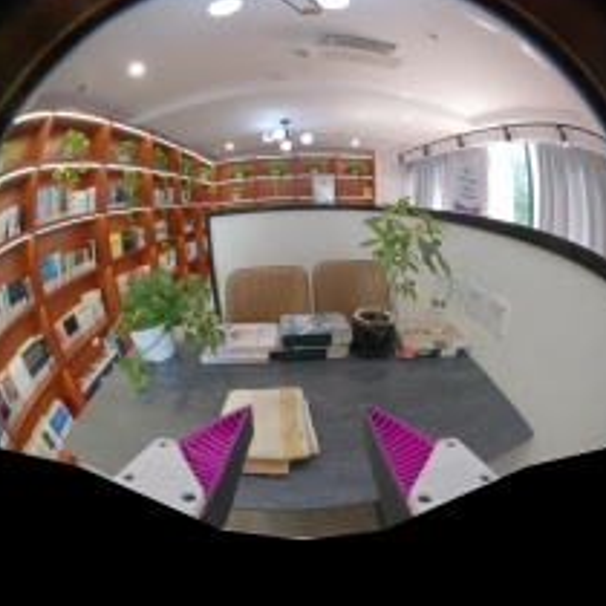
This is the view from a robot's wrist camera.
- lens-to-point (212, 168) distance (feet): 13.7
- point (365, 194) / point (431, 183) distance (feet): 4.9
- point (246, 290) z-depth (feet): 4.0
- point (298, 261) camera distance (feet): 5.8
- 3D dist point (212, 168) to point (246, 290) (feet): 13.7
- dist point (298, 261) to point (206, 200) (feet): 11.4
- viewer distance to point (93, 278) (feet): 5.3
- camera range to point (206, 200) (feet): 13.9
